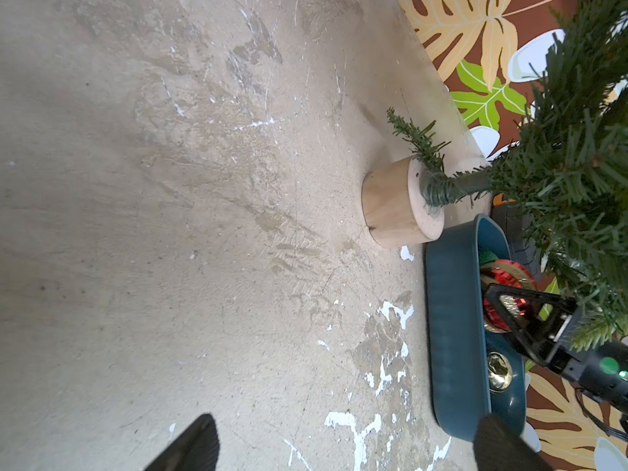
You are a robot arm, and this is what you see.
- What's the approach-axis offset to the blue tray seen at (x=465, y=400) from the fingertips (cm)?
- 15.3 centimeters.
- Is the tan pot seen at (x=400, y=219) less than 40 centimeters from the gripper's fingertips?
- Yes.
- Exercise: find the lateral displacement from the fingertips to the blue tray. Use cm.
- Right by 11.7 centimeters.
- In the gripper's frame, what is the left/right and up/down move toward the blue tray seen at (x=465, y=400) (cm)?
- Right by 11.7 centimeters and down by 17.0 centimeters.
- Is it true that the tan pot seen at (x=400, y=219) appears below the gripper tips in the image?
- No.
